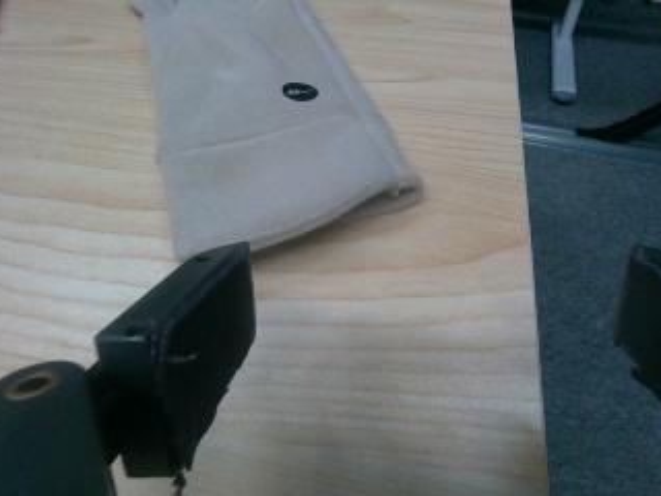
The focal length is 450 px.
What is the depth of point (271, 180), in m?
0.156
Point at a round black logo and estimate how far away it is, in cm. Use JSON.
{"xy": [298, 91], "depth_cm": 18.6}
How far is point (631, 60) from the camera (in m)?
1.544
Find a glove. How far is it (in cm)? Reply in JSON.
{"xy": [279, 156], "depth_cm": 16.3}
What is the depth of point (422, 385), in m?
0.122
